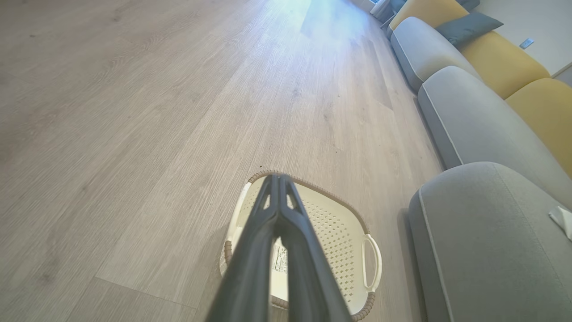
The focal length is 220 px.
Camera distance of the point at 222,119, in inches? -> ~27.6 inches
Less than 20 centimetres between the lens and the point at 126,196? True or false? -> False
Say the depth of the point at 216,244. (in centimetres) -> ~47.7 centimetres
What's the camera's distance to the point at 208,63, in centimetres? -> ~83.1 centimetres
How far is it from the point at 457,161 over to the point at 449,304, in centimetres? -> ~86.6 centimetres
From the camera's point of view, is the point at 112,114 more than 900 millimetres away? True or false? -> False
